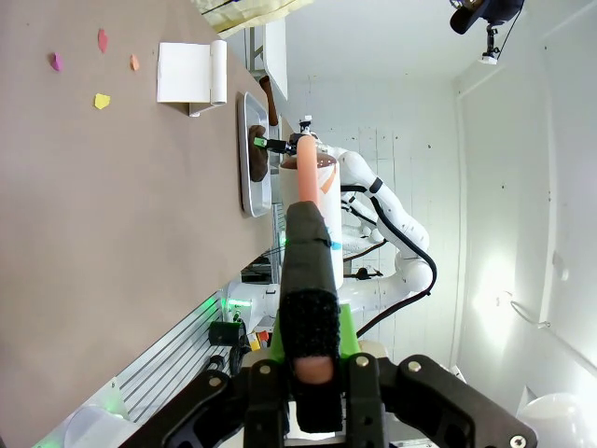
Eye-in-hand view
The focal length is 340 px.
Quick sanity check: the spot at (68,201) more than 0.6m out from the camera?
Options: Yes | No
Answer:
No
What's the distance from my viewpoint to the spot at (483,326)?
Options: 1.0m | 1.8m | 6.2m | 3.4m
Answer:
3.4m
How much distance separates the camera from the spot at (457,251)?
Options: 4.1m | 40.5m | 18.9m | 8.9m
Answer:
4.1m
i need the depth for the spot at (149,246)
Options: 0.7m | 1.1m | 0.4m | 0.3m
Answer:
0.4m
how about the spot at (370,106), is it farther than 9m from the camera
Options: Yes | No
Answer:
No
